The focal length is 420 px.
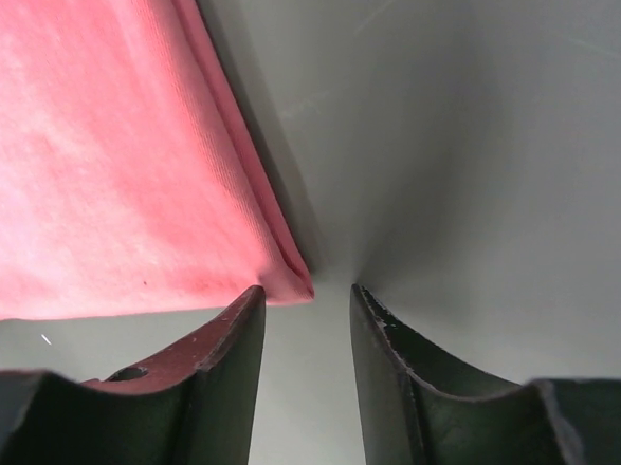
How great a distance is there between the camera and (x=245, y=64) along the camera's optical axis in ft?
0.414

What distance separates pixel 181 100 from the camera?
0.129 metres

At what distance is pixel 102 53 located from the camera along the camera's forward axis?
0.135m

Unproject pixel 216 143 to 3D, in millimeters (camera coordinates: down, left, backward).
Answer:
(-29, 30, -133)

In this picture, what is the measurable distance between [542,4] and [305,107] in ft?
0.213

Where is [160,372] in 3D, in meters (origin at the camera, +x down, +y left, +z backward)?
(0.025, 0.026, -0.073)

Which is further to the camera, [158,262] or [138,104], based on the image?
[158,262]

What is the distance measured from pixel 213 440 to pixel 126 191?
0.117m

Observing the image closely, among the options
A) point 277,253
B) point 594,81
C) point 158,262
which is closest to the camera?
point 594,81

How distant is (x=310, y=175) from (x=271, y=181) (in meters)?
0.015

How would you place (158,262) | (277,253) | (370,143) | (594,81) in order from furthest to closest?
(158,262) → (277,253) → (370,143) → (594,81)

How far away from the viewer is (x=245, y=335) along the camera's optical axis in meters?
0.104

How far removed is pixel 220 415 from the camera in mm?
77

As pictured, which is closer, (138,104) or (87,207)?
(138,104)

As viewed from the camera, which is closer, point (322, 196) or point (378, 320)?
point (378, 320)

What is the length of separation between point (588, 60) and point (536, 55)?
0.011m

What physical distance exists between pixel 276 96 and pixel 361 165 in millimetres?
33

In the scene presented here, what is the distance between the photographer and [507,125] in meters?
0.107

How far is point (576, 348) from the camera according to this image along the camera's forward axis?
0.129 metres

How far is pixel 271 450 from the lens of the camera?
9.00 inches

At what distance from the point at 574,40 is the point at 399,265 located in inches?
3.09

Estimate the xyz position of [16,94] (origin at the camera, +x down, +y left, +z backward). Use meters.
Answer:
(-0.053, 0.113, -0.159)

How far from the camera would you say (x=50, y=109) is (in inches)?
6.15
